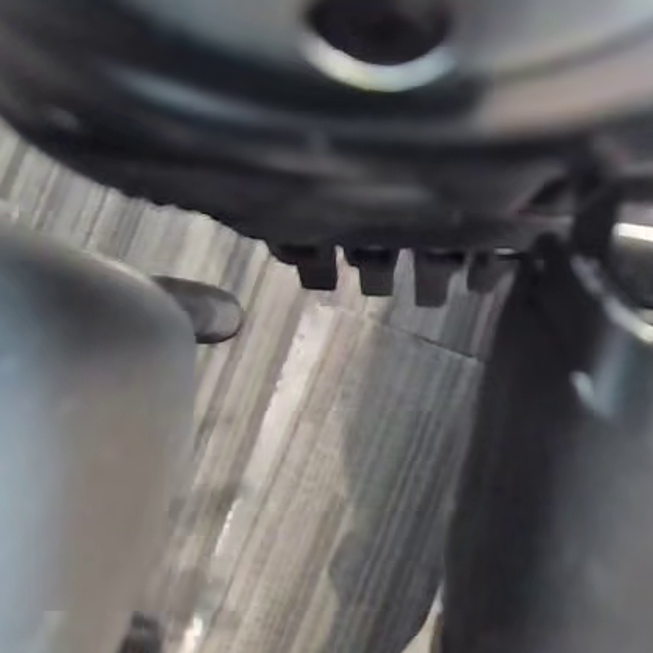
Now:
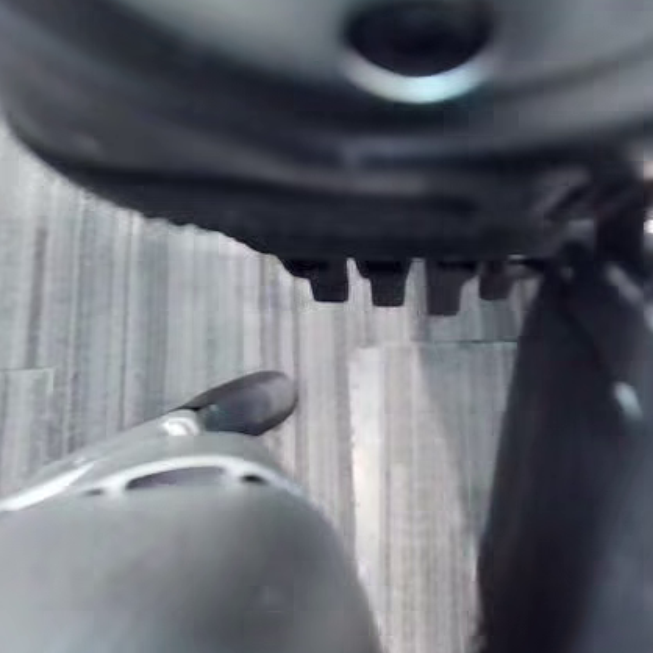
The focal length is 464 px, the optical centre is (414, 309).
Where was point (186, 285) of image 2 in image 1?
hidden
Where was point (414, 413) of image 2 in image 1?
[344, 382]
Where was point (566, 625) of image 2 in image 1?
on the gripper
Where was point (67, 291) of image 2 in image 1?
hidden
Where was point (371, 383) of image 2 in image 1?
[315, 339]
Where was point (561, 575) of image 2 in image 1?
on the gripper
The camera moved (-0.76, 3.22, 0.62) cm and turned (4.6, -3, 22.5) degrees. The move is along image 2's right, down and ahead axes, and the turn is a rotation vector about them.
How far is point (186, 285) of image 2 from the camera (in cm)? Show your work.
In image 1: hidden, so can't triangulate
Depth ≈ 58.3 cm
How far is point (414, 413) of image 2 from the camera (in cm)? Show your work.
In image 1: (344, 382)
Lens distortion: small
Without the rotation = (344, 382) rotated by (-4.6, 3, -22.5) degrees = (408, 436)
Parallax in y = 436 - 413 = 23 px
Pixels from centre = 436 - 309 = 127 px
Depth = (focal length × move down - pixels from centre × move ahead) / parallax = (464 × 3.22 - 127 × 0.62) / 23 = (1494.08 - 78.74) / 23 = 1415.34 / 23 = 61.5 cm
